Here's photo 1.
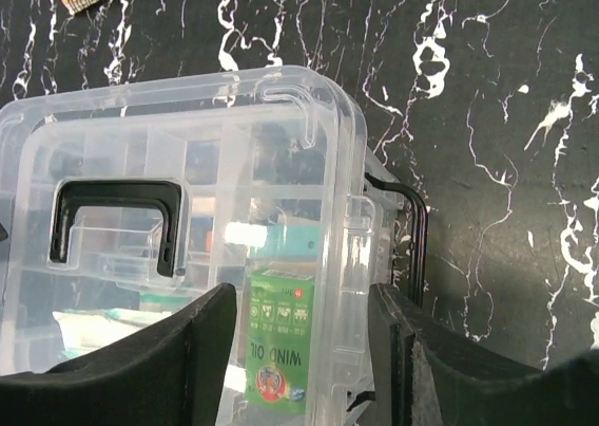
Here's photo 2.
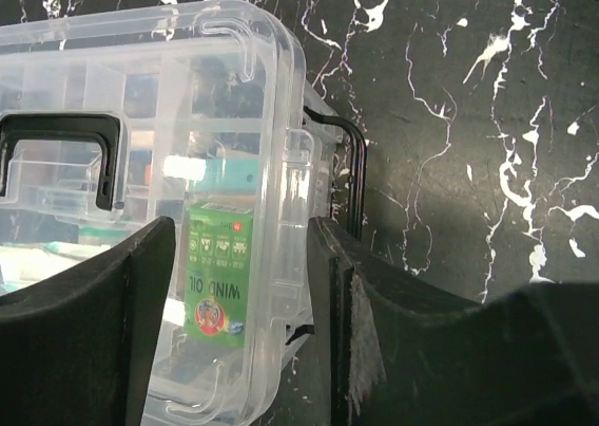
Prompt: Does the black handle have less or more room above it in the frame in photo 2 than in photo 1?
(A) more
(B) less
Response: B

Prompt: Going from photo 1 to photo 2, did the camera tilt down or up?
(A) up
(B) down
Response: B

